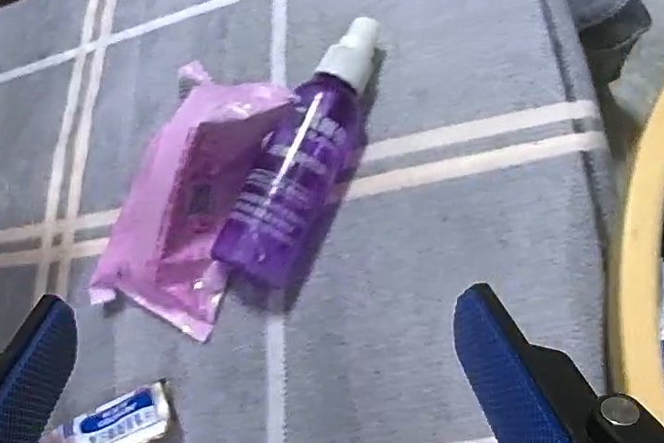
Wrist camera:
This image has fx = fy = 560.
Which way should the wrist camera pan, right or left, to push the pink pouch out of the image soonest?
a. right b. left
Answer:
a
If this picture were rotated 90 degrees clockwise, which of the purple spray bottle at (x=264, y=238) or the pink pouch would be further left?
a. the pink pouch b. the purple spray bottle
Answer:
b
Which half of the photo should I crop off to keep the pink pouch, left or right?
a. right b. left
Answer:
a
